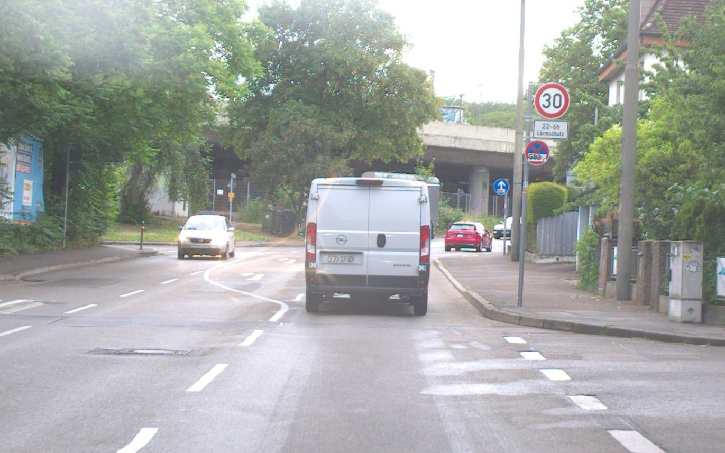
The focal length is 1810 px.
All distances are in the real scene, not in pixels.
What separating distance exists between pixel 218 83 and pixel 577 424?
38915 millimetres

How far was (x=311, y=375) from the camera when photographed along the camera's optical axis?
61.0 ft

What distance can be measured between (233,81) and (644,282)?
21.5 m

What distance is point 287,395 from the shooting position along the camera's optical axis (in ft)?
53.9

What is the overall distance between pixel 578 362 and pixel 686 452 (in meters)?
9.16

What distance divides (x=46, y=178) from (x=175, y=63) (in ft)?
16.2

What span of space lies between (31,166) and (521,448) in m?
39.1

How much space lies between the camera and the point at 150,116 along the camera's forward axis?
171 ft

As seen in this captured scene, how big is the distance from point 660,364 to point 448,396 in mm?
5414

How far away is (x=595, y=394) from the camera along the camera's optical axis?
17031 millimetres

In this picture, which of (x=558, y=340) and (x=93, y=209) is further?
(x=93, y=209)

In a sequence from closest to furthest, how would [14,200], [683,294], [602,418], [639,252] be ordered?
1. [602,418]
2. [683,294]
3. [639,252]
4. [14,200]

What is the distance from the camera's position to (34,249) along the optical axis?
48.4m

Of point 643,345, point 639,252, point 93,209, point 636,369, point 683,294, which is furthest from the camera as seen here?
point 93,209

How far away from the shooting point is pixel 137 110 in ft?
172

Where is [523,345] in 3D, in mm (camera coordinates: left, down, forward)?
(-2148, 1577, 24102)

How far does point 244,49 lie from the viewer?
54.7 m

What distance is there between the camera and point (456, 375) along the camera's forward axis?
19.1m

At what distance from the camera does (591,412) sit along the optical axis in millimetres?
15424

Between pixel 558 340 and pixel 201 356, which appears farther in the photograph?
pixel 558 340

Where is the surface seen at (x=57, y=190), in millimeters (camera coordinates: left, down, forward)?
(9024, -1050, 53824)

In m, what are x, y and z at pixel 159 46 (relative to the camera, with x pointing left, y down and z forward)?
(5.31, -4.70, 47.69)

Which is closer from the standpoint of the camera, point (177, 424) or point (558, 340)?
point (177, 424)
